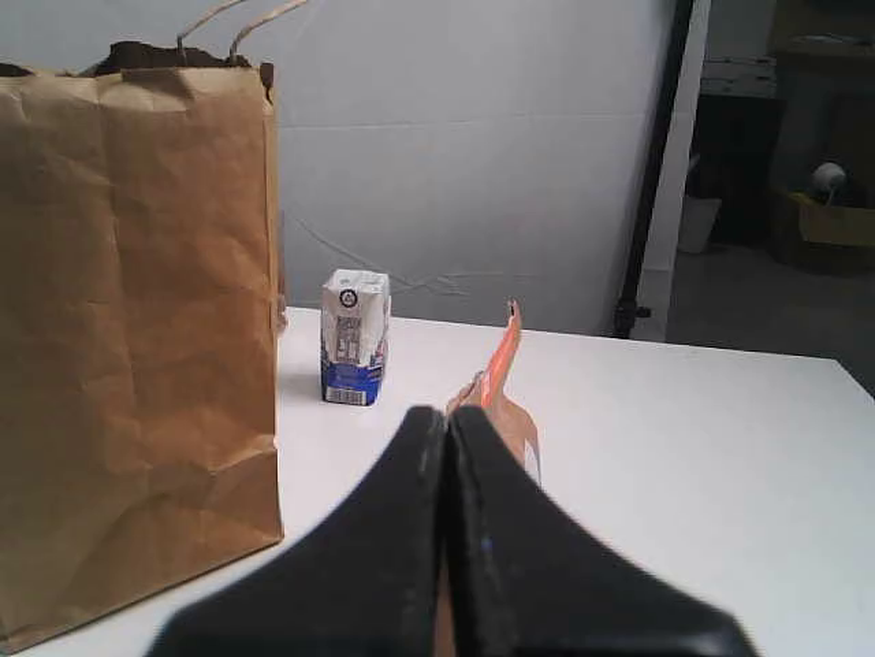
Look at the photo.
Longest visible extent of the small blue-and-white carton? It's about 4.2 inches long.
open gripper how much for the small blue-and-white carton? I'd estimate 2.0 inches.
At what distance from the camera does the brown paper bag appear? The brown paper bag sits about 11.5 inches away.
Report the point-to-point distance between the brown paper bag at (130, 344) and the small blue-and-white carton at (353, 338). Estimated: 8.9 inches.
